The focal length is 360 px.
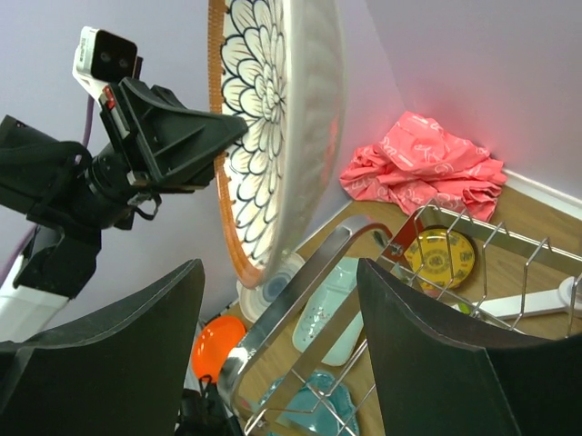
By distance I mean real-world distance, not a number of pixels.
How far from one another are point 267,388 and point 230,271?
0.295 m

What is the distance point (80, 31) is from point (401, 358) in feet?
2.086

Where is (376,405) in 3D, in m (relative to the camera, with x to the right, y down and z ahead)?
(0.137, 0.308, 0.587)

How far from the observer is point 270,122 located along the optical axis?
24.1 cm

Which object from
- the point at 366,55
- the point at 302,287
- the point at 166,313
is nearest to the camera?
the point at 166,313

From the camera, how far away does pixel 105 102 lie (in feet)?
0.957

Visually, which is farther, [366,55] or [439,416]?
[366,55]

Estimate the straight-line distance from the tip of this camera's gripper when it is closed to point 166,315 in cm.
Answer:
5.4

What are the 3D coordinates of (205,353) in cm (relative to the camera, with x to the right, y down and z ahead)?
(-19.9, 30.2, 80.2)

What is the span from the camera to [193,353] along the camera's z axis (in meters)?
0.817

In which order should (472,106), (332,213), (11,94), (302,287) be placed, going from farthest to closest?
1. (332,213)
2. (472,106)
3. (11,94)
4. (302,287)

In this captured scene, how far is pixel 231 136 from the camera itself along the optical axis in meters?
0.269

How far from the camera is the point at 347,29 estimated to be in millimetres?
726

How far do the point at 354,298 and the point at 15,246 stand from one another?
0.596 metres

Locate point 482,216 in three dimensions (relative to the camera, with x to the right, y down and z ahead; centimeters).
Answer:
(35.5, -0.6, 66.6)

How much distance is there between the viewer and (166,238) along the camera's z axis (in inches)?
30.03

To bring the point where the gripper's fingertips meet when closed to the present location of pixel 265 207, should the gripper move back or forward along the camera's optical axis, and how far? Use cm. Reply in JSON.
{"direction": "forward", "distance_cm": 8.5}

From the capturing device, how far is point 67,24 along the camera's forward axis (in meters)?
0.513

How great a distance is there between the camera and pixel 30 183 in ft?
0.995

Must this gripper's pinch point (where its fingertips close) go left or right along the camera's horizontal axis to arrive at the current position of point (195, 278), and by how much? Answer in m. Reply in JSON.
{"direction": "left", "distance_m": 0.031}

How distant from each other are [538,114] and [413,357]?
64.8 centimetres

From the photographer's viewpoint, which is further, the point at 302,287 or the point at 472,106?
the point at 472,106

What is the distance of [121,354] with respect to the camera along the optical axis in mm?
79

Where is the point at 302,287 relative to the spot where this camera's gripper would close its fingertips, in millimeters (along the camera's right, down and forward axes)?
(13, 33, 129)

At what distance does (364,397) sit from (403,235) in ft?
1.308

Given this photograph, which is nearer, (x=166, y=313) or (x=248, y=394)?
(x=166, y=313)

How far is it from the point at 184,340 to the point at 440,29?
27.02 inches
